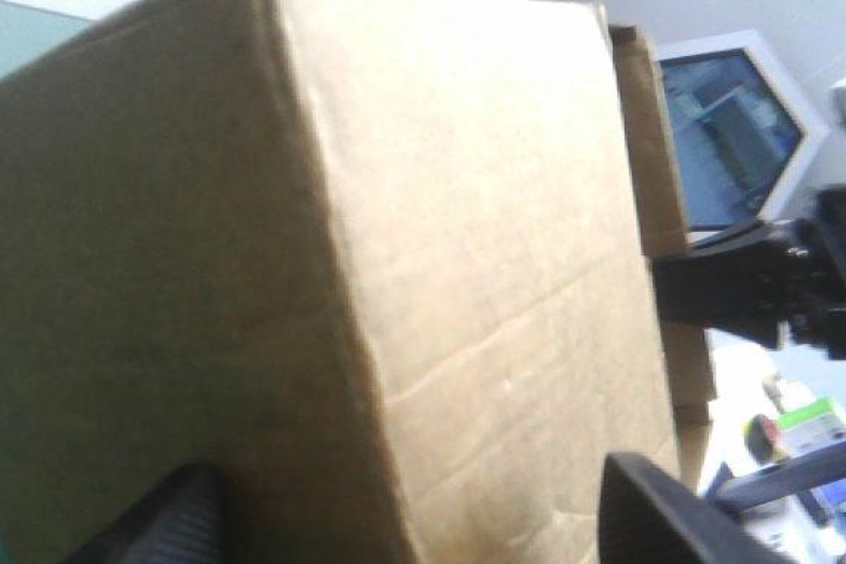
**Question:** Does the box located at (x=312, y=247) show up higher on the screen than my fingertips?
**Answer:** Yes.

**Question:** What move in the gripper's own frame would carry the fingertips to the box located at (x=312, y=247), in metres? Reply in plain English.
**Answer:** Estimate: 0.014 meters to the left, 0.047 meters up and 0.007 meters back.

